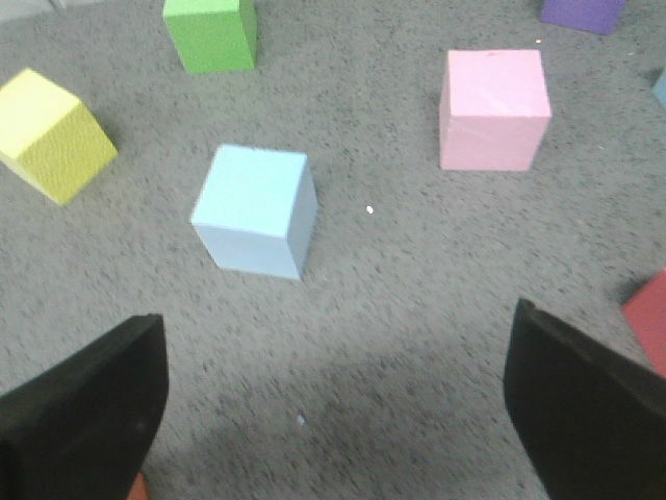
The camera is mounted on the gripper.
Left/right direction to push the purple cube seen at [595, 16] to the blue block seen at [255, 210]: left.
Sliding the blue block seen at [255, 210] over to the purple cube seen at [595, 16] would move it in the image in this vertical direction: up.
